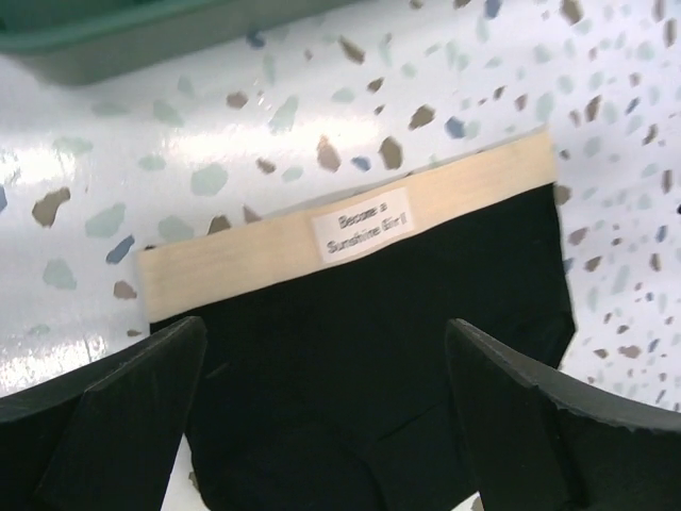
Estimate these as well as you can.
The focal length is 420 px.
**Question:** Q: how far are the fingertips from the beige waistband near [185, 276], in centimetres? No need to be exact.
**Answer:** Approximately 10 centimeters.

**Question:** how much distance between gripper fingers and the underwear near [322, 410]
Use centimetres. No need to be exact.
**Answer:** approx 12 centimeters

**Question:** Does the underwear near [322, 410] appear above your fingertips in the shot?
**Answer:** No.

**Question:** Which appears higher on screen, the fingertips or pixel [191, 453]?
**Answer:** The fingertips.

